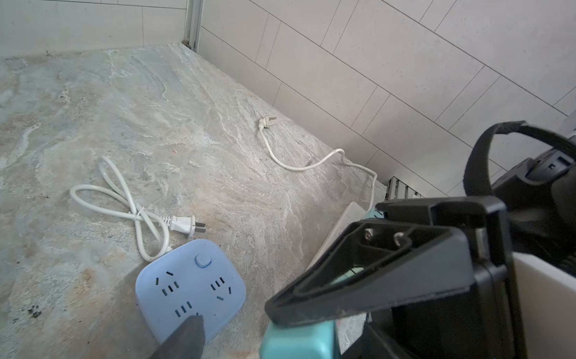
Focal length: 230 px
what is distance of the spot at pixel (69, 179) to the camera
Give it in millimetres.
300 millimetres.
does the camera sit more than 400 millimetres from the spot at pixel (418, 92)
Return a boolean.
True
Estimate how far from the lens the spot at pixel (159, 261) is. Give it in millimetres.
251 millimetres.
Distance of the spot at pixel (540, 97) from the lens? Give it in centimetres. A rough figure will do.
50 centimetres.
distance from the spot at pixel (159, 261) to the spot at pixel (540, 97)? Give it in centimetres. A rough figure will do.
75 centimetres.
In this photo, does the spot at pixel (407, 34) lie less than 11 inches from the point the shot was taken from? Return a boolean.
False
